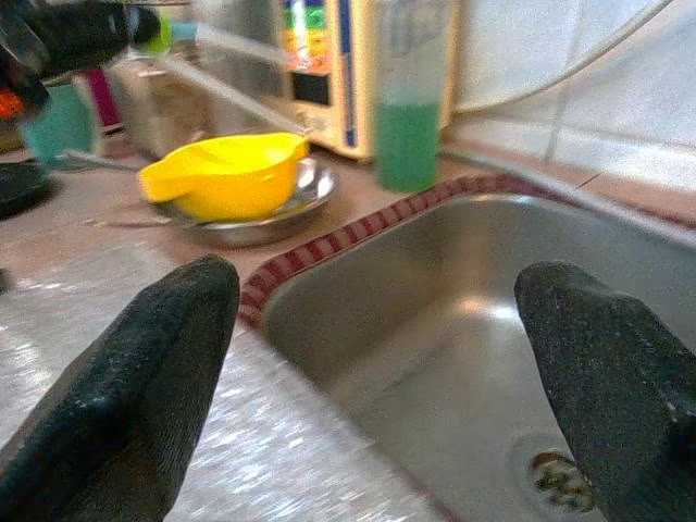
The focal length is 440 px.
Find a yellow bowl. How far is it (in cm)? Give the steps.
Pixel: (226, 175)
Edge pixels: (140, 185), (295, 173)
Span in the image = sqrt((295 - 140)**2 + (185 - 173)**2) = 155 px
Actual span ~ 11.7 cm
Depth = focal length * actual span / span in the image = 440 * 11.7 / 155 = 33.2 cm
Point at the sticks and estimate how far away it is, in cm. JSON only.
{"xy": [239, 41], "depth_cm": 44.9}
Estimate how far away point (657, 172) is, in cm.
41.3
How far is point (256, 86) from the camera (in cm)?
47.2
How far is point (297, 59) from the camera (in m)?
0.461
